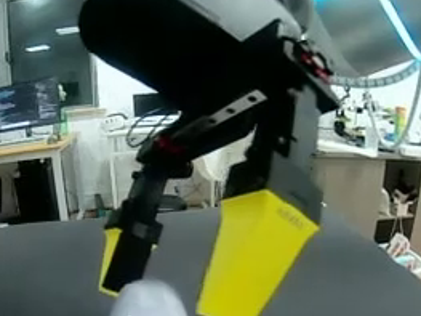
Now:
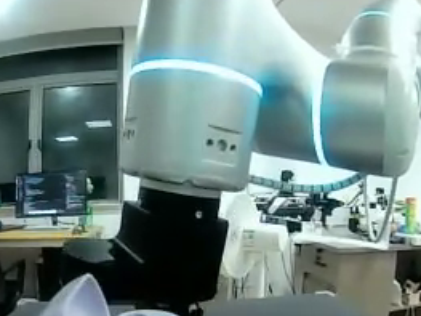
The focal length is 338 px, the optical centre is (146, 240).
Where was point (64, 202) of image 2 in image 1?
[37, 113]
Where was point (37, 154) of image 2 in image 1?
[6, 68]
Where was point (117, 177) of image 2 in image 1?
[90, 80]
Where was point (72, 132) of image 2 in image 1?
[42, 41]
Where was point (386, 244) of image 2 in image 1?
[375, 152]
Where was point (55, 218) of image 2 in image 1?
[29, 130]
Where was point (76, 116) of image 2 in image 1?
[44, 24]
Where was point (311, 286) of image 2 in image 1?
hidden
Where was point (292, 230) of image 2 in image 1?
hidden
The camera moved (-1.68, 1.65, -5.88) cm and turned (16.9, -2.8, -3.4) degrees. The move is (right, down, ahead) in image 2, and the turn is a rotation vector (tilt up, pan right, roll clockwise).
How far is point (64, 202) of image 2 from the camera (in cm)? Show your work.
Match in image 1: (37, 113)
Lens distortion: too large to triangulate
Depth by eye ≈ 242.3 cm
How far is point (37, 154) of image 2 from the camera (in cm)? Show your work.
Match in image 1: (6, 68)
Lens distortion: too large to triangulate
Depth by eye ≈ 294.5 cm
